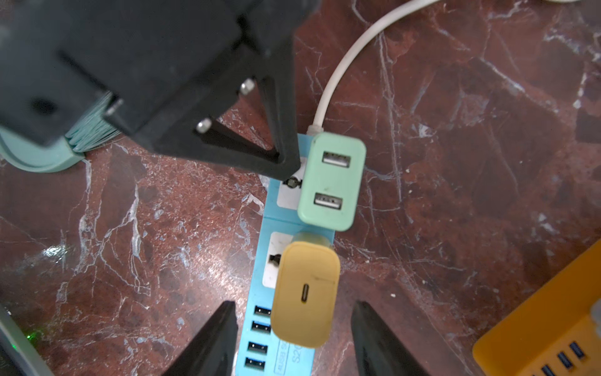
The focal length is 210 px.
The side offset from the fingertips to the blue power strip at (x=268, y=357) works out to 17 mm left.
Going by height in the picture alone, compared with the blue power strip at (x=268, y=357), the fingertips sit higher.
